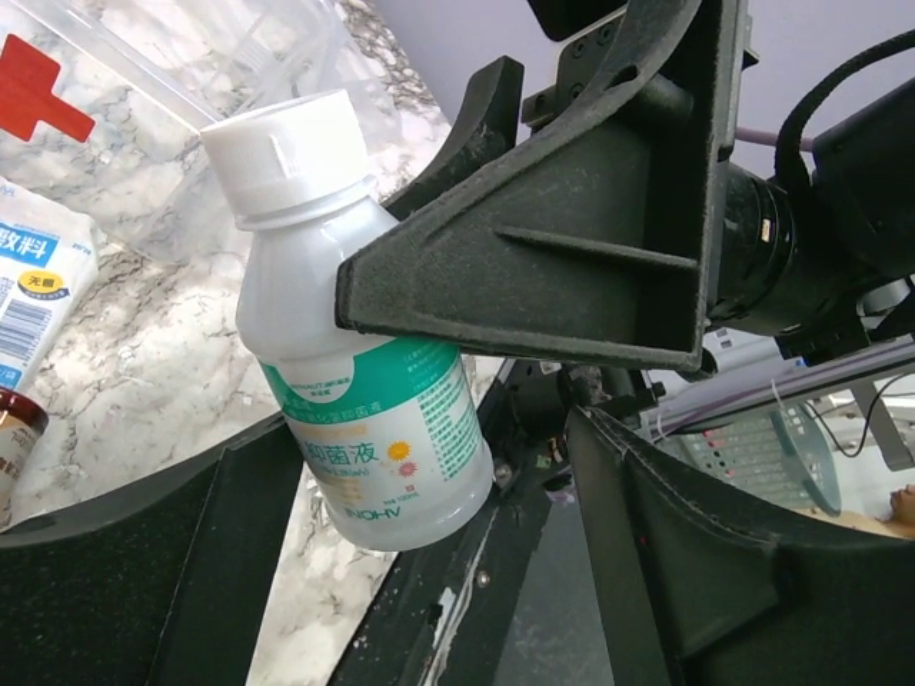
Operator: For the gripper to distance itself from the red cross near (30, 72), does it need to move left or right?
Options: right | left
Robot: right
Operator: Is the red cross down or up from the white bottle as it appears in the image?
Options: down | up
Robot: up
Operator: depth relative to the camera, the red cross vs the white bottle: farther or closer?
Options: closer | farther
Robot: farther
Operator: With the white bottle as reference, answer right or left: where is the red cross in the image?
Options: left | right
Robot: left
